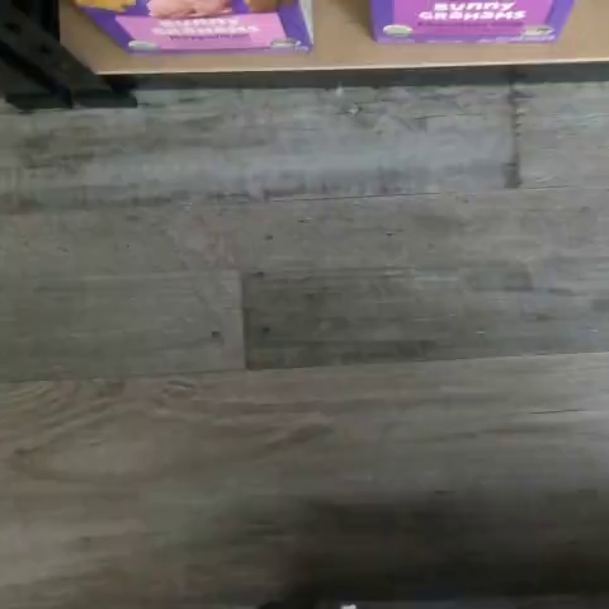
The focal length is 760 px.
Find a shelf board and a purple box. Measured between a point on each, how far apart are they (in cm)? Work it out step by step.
Shelf board: at (607, 31), depth ~ 58.4 cm
Purple box: at (475, 26), depth ~ 54.3 cm
Difference in the image plane ~ 10.4 cm
Depth difference = 58.4 - 54.3 = 4.1 cm
Total distance = sqrt(difference in the image plane**2 + depth difference**2) = sqrt(10.4**2 + 4.1**2) = 11.2 cm
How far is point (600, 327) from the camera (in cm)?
64.4
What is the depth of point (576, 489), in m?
0.638
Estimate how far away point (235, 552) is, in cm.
64.0
